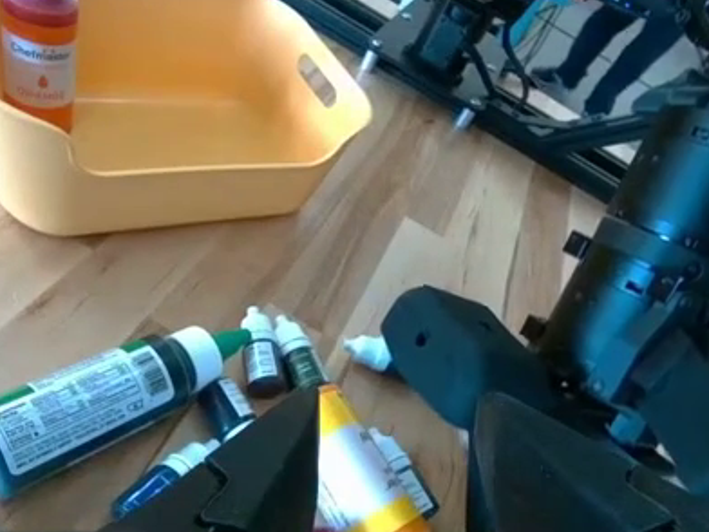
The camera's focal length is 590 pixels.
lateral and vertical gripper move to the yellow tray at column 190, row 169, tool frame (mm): left 94 / up 25
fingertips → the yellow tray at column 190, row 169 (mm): 228
